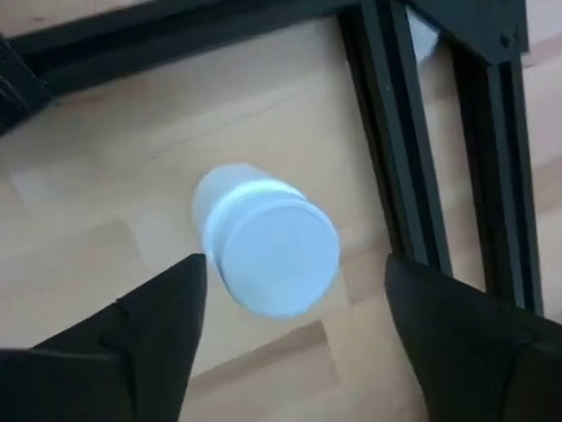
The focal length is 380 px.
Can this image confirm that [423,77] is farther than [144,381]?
Yes

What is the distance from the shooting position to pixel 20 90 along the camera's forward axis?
0.386ft

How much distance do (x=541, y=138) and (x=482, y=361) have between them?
19.6cm

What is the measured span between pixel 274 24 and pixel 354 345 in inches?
6.34

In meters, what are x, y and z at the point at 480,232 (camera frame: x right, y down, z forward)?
(0.112, 0.012, 0.216)

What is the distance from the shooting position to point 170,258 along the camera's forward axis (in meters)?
0.168

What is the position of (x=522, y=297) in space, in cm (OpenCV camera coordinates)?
(13.4, 4.8, 21.3)

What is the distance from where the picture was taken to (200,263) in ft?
0.327

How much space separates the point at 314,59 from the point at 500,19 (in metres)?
0.080

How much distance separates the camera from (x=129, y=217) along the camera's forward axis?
0.521ft

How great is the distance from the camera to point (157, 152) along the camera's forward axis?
15.6 centimetres

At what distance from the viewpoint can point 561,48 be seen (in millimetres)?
205

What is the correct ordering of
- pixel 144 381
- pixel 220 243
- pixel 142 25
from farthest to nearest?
pixel 142 25 → pixel 220 243 → pixel 144 381

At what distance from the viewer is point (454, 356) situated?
2.98 inches

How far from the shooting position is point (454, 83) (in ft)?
0.625

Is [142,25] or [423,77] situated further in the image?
[423,77]

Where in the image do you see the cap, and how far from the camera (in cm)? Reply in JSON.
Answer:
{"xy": [278, 258], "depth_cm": 10.8}

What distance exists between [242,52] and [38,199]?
0.102m
